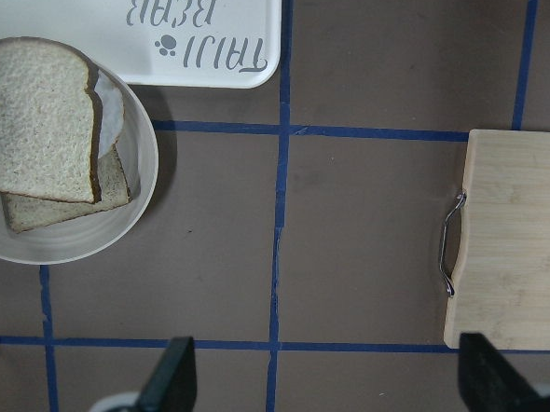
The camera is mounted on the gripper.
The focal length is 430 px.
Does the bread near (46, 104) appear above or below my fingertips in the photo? The bread near (46, 104) appears above the fingertips in the photo.
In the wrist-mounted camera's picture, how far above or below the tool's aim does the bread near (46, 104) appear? 106 millimeters up relative to the gripper axis.
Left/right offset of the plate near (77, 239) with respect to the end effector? Best guess: 228 millimeters left.
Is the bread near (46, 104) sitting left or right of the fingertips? The answer is left.
